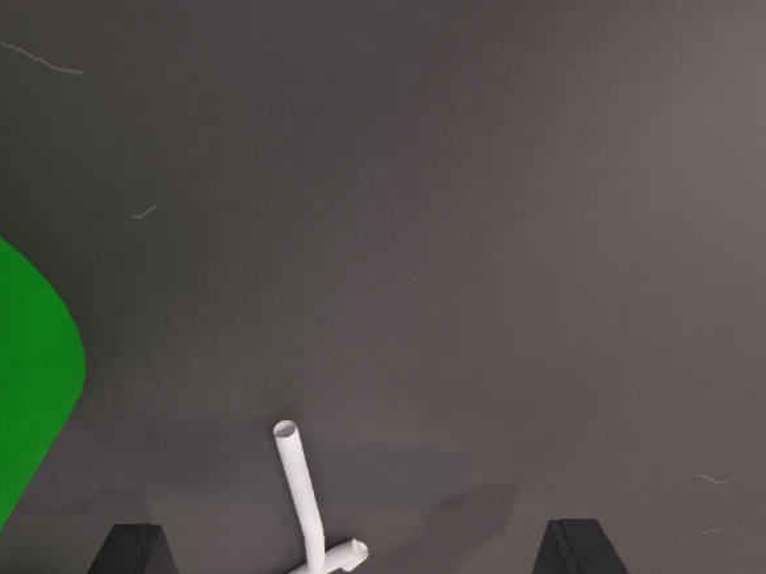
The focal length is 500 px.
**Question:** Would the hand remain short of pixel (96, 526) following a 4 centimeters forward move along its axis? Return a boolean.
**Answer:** false

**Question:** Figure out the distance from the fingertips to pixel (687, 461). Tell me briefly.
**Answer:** Straight-line range from the fingertips to pixel (687, 461): 9.2 centimeters.

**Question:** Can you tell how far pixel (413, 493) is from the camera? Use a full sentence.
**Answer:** Pixel (413, 493) is at a depth of 14.1 centimeters.

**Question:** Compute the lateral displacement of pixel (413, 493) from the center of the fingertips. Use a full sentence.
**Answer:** To be in line with pixel (413, 493), the fingertips should slide 1.7 centimeters to the right.

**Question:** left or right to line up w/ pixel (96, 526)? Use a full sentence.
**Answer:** In this image, pixel (96, 526) sits on the gripper's left.

